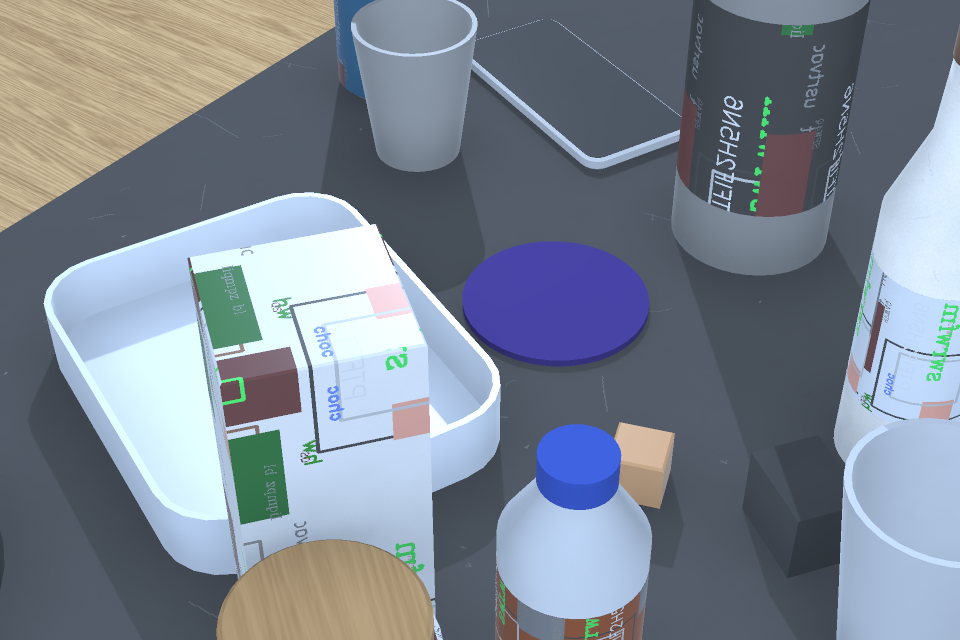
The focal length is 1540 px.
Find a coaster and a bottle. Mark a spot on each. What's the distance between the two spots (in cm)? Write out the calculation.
Coaster: at (555, 303), depth: about 81.8 cm
Bottle: at (573, 546), depth: about 54.7 cm
Difference in the image plane: about 9.0 cm
Depth difference = 81.8 - 54.7 = 27.1 cm
Distance = sqrt(difference in the image plane^2 + depth difference^2) = sqrt(9.0^2 + 27.1^2) = 28.6 cm
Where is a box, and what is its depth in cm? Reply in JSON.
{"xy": [318, 396], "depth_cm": 51.7}
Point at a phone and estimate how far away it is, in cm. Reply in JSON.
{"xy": [574, 94], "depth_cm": 96.8}
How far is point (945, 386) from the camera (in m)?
0.68
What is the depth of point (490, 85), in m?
0.99
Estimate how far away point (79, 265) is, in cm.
79.2
